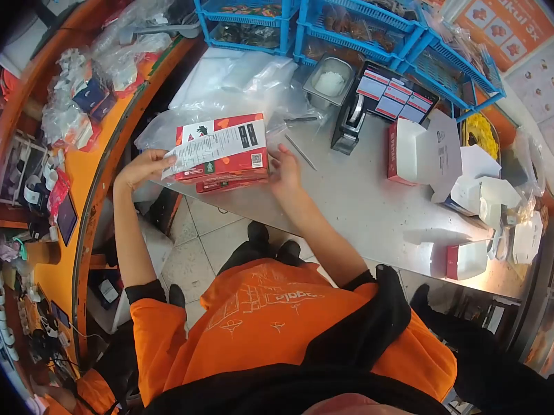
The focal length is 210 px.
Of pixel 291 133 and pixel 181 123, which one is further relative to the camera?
pixel 291 133

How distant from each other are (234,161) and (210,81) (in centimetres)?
36.2

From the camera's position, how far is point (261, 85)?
486 millimetres

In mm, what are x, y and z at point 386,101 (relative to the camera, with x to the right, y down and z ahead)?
(316, -312, 506)

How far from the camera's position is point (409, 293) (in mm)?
1268

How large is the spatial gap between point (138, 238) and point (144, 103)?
1.973 ft

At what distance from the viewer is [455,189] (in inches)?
21.09

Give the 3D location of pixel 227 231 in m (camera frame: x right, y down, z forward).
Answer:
(-0.310, 0.149, 1.305)

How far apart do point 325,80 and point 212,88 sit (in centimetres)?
33.1

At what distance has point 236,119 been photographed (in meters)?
0.365

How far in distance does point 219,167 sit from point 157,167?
0.123m

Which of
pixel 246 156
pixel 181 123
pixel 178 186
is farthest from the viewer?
pixel 178 186

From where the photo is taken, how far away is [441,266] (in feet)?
1.678

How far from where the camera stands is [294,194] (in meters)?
0.374

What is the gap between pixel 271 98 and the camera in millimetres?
510

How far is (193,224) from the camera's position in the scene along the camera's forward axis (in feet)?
4.407

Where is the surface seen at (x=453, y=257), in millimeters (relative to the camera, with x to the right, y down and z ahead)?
(534, 153, 469)

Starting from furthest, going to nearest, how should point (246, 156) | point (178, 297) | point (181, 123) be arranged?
point (178, 297) > point (181, 123) > point (246, 156)

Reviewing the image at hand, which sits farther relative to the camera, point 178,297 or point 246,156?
point 178,297

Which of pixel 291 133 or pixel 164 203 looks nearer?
pixel 291 133

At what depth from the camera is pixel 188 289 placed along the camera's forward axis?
1289 mm

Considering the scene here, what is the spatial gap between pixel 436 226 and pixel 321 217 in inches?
17.51

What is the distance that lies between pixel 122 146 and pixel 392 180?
0.907 metres
